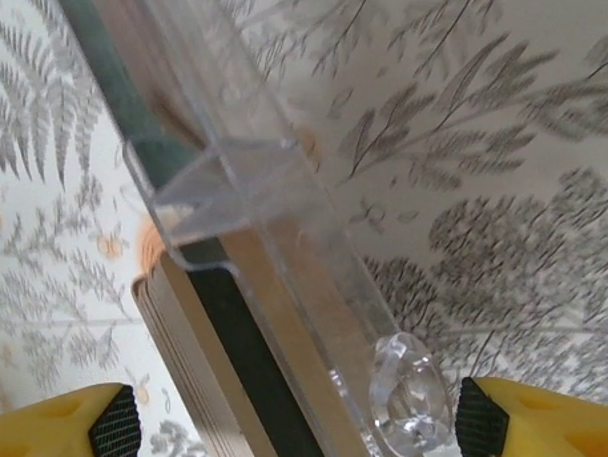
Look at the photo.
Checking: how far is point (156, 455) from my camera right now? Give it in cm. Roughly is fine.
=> 27 centimeters
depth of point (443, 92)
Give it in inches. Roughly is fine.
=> 6 inches
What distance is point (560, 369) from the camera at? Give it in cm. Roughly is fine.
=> 15 centimeters
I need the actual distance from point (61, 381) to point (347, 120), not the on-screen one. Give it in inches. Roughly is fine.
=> 9 inches
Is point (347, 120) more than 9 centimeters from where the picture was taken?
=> yes
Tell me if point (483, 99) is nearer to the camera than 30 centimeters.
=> yes
